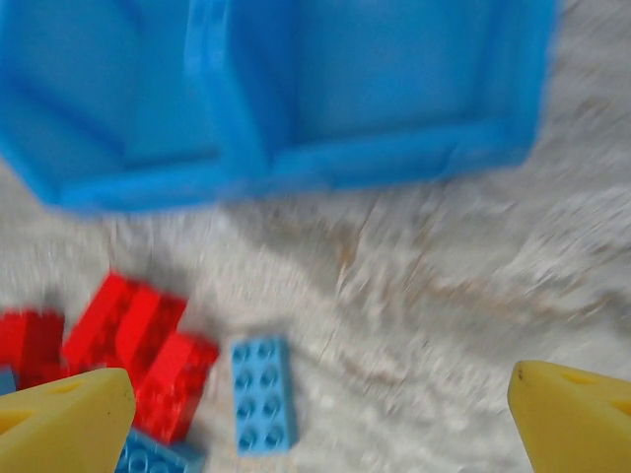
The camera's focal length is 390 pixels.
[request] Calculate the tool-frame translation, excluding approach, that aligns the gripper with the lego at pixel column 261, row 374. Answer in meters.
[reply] Left: 0.033 m, down: 0.098 m.
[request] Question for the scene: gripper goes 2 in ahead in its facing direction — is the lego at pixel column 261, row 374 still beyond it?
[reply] Yep.
